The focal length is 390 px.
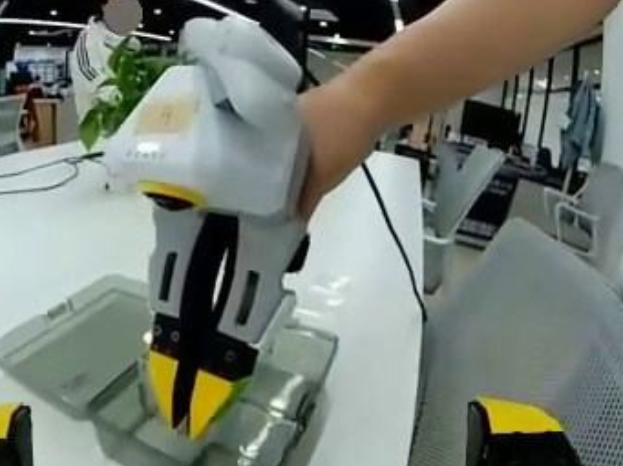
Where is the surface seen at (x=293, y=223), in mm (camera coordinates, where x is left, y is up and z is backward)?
(8, 4, -174)

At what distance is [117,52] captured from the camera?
639 mm

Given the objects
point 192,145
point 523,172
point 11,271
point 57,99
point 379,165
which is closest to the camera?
point 192,145

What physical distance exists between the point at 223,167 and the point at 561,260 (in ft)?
0.965

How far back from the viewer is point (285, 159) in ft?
0.489

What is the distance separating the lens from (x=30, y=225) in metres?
0.479

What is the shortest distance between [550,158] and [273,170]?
3.483 meters

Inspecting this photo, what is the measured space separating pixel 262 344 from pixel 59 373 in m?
0.163

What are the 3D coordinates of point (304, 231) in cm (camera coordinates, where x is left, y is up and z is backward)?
(0.3, 0.1, -18.0)

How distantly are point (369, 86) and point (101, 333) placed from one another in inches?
10.65

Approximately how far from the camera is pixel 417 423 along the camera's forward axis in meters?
0.288

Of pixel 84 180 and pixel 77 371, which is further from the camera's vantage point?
pixel 84 180

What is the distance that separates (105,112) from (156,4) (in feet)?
18.341

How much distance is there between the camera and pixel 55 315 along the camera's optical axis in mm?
271

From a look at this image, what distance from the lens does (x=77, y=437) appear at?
19.6cm

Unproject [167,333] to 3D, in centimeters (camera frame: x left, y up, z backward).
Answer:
(7.4, -5.3, -18.5)

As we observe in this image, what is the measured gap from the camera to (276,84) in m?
0.124

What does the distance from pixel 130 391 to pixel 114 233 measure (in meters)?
0.355

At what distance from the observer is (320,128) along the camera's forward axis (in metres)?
0.192

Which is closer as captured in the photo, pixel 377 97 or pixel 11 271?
pixel 377 97

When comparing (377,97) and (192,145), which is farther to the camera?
(377,97)

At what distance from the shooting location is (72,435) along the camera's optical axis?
196 millimetres

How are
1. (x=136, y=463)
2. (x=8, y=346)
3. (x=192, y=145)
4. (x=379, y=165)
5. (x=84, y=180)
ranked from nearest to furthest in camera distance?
(x=192, y=145) < (x=136, y=463) < (x=8, y=346) < (x=84, y=180) < (x=379, y=165)
